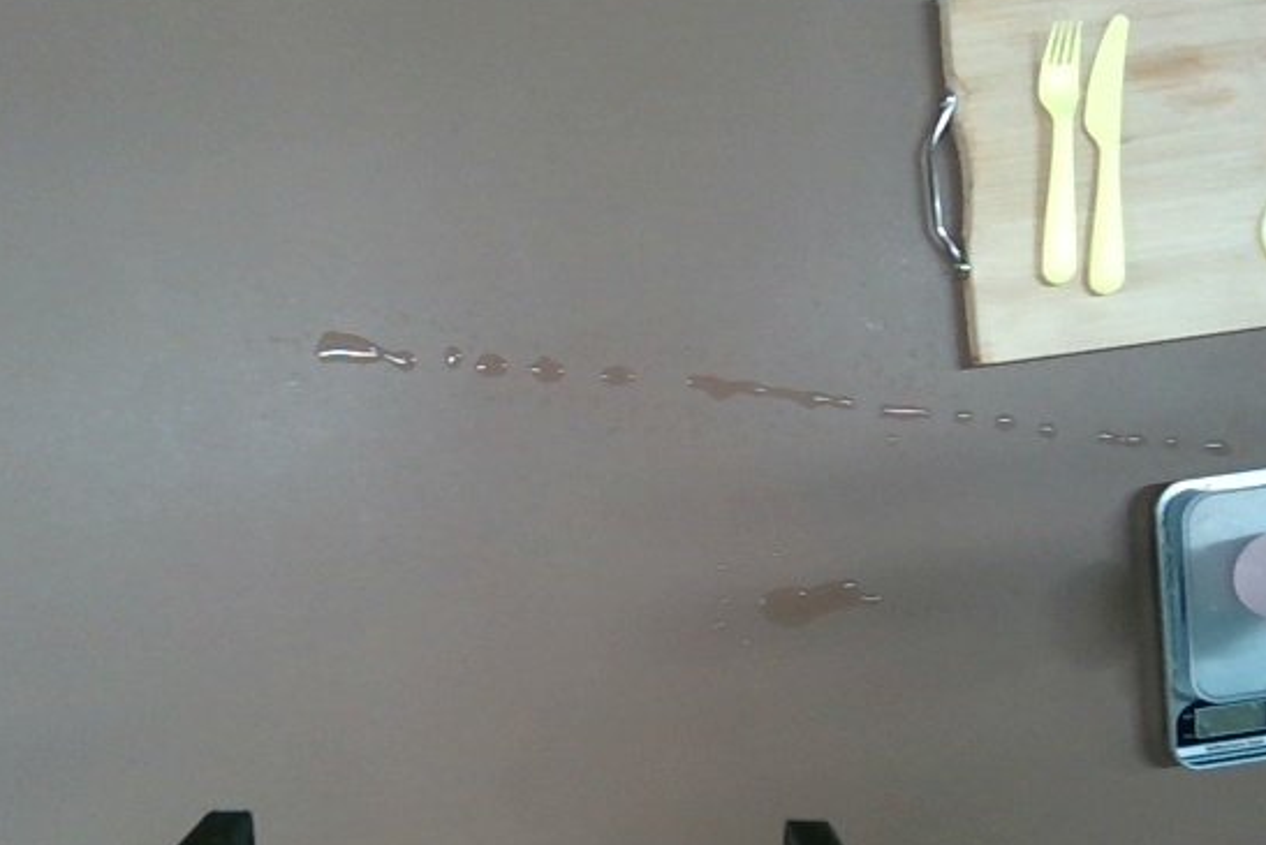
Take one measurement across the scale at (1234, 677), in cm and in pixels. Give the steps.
Real size ≈ 20.1 cm
Edges: (1231, 475), (1231, 762)
Apparent size = 762 - 475 = 287 px
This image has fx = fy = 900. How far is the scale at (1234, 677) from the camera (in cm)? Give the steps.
Depth = focal length × real size / apparent size = 900 × 20.1 / 287 = 63.0 cm
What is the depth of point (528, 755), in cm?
62.1
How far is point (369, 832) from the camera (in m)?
0.62
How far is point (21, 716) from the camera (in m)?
0.60
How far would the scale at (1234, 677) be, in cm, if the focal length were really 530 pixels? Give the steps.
Depth = focal length × real size / apparent size = 530 × 20.1 / 287 = 37.1 cm
